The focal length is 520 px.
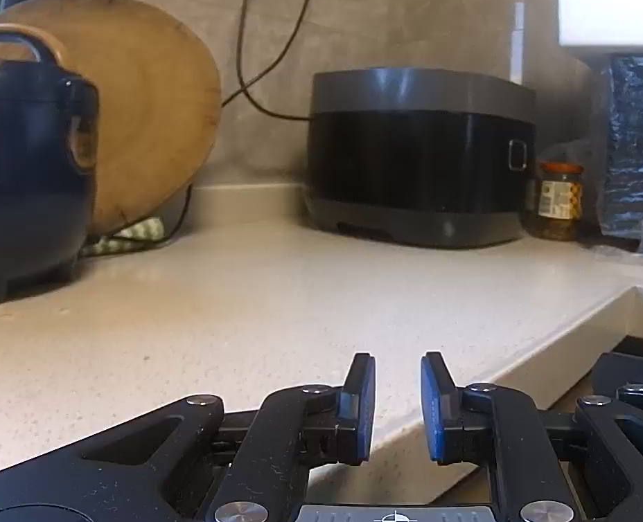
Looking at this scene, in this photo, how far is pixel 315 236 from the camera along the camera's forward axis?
0.701 metres

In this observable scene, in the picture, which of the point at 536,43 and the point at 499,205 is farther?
the point at 536,43

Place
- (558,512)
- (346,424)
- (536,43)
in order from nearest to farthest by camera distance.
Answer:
1. (558,512)
2. (346,424)
3. (536,43)

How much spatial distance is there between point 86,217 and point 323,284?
0.216 metres

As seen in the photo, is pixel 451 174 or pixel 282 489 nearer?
pixel 282 489

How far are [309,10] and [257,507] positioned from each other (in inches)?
35.48

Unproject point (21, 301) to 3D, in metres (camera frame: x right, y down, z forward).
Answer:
(-0.241, 0.033, 0.361)

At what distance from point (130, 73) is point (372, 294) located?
0.408 m

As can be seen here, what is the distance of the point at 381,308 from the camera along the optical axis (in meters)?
0.380

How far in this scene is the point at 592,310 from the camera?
1.202 ft

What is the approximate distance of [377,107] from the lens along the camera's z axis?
0.621 m

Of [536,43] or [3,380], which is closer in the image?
[3,380]

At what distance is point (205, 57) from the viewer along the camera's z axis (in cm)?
62.4

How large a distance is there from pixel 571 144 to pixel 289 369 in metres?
0.678

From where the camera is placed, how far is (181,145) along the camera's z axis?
0.597 meters

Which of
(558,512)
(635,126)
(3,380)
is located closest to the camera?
(558,512)

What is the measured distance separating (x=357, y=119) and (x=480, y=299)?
332 mm

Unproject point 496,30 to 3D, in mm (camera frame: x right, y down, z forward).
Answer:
(295, -403, 796)

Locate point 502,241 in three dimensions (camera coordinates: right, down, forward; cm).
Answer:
(23.9, -2.5, 65.4)

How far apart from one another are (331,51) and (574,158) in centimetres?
46.7

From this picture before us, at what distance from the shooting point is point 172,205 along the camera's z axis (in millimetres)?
637

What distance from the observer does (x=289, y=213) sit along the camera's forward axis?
874 millimetres

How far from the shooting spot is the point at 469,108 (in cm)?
57.4
